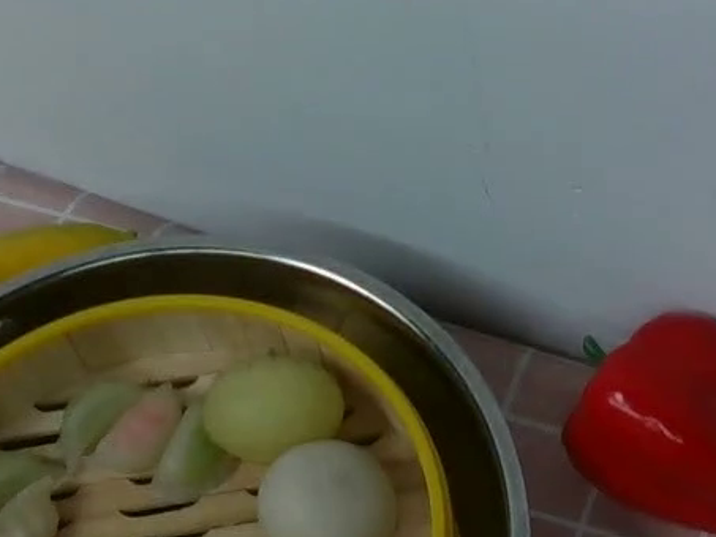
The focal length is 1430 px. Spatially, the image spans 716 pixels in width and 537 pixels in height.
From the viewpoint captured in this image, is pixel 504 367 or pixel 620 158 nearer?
pixel 620 158

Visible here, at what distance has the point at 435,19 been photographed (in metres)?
0.491

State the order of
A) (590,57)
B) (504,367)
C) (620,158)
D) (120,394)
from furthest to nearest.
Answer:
1. (504,367)
2. (120,394)
3. (620,158)
4. (590,57)

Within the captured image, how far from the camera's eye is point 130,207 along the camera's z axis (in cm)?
70.6

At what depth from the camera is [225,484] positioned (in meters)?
0.516

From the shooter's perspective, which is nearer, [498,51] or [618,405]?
[498,51]

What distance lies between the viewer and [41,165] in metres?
0.711

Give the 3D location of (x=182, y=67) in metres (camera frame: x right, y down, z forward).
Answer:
(-0.071, -0.081, 0.586)

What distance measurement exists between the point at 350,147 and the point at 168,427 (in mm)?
135

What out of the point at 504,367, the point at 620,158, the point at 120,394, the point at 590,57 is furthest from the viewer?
the point at 504,367

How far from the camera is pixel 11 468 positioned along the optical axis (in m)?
0.538

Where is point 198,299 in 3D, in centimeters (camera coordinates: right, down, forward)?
(-6.2, 1.2, 55.8)

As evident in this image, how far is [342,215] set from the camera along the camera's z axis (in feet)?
2.052

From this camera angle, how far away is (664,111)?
0.478 m

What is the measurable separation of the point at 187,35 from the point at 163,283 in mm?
101

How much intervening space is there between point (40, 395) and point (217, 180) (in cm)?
13.6

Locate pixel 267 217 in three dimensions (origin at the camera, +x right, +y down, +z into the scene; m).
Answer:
(-0.041, -0.023, 0.654)

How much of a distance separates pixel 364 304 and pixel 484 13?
5.50 inches

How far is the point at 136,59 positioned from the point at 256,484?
19.0 cm

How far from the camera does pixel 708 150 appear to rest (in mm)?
483

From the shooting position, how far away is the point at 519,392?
622 mm

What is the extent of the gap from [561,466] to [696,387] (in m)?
0.084

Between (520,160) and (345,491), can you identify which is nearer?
(345,491)
